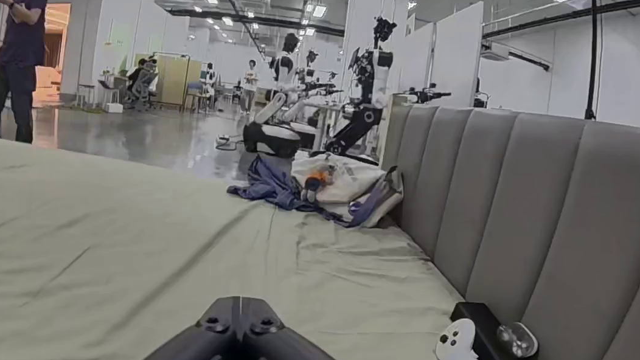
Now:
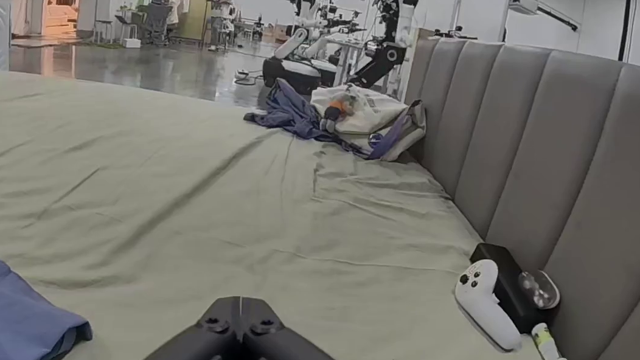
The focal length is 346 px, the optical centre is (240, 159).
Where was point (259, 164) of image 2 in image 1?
[244, 239]
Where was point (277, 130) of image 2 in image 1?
[260, 202]
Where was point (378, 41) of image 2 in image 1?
[355, 103]
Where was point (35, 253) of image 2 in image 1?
[33, 333]
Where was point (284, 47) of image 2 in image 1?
[264, 111]
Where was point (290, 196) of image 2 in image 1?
[274, 270]
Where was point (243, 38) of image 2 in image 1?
[223, 101]
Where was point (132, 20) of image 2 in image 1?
[115, 85]
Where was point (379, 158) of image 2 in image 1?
[360, 225]
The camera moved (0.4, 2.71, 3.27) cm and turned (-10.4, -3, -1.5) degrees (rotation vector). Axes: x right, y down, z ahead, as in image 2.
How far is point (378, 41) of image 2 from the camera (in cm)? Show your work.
In image 1: (355, 103)
Lens distortion: too large to triangulate
Depth ≈ 249.5 cm
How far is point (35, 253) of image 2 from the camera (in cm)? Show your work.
In image 1: (33, 333)
Lens distortion: too large to triangulate
Depth ≈ 33.9 cm
